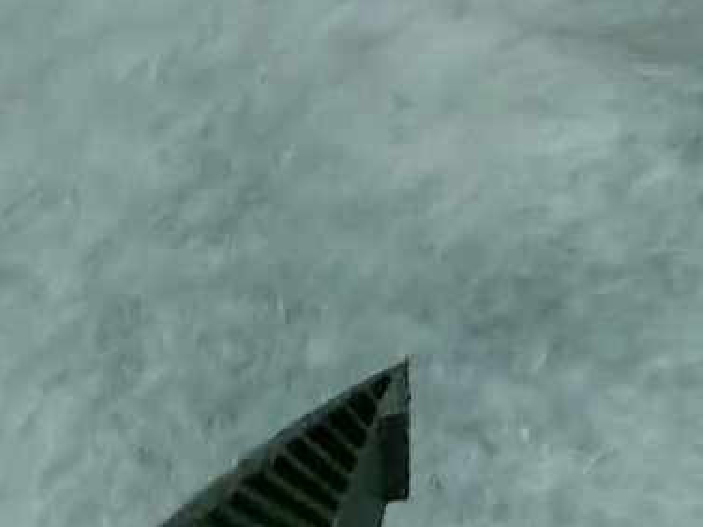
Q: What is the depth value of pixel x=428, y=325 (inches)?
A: Maybe 8.7 in.
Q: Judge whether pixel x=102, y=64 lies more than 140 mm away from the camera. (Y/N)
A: Y.
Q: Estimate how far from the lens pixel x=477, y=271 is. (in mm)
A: About 222 mm from the camera.
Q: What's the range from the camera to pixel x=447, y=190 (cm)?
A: Maybe 23.4 cm.
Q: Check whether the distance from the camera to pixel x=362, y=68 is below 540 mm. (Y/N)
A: Y.
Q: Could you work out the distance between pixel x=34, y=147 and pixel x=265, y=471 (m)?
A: It comes to 0.212 m.
